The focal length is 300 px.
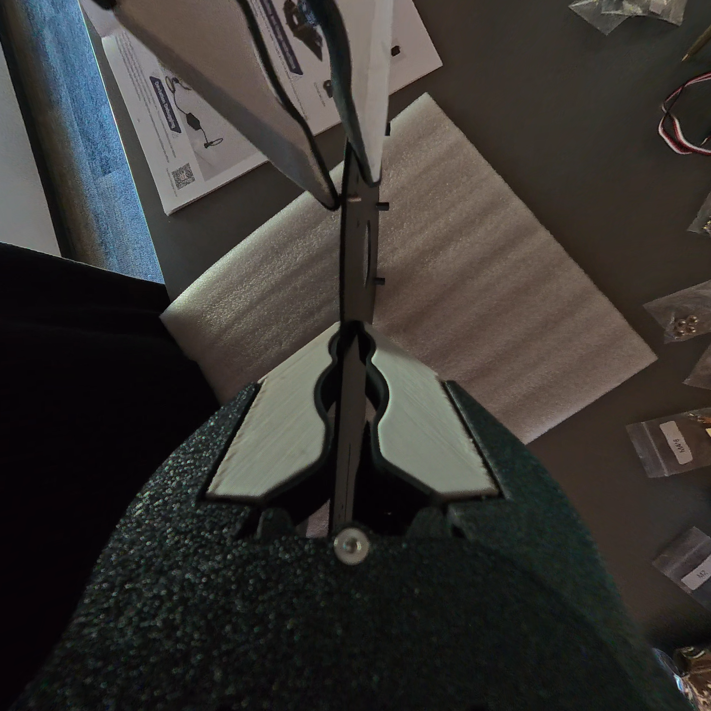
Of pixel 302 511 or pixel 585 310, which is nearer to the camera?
pixel 302 511

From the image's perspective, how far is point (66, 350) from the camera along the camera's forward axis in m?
0.187

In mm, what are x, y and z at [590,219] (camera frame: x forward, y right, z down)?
(233, 183, -106)

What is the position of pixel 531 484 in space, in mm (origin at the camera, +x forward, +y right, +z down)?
(65, 39, 28)

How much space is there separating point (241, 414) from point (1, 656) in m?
0.133

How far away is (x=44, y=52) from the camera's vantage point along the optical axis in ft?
5.488

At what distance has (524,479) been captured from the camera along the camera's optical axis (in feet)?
0.218

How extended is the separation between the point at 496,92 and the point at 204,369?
1.140 ft

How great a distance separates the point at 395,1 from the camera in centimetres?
26.2

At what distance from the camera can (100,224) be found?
1585 mm

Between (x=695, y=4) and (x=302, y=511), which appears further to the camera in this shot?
(x=695, y=4)

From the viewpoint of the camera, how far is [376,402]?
10.3 centimetres

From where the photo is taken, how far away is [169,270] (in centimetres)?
29.2

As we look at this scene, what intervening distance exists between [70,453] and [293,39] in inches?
14.81

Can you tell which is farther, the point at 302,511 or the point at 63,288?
the point at 63,288

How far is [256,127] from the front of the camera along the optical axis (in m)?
0.082

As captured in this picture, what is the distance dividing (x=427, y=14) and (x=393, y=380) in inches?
13.68

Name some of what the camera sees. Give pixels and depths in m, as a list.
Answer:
- plate (359,261): 0.134 m
- printed sheet (200,127): 0.290 m
- foam sheet (481,292): 0.242 m
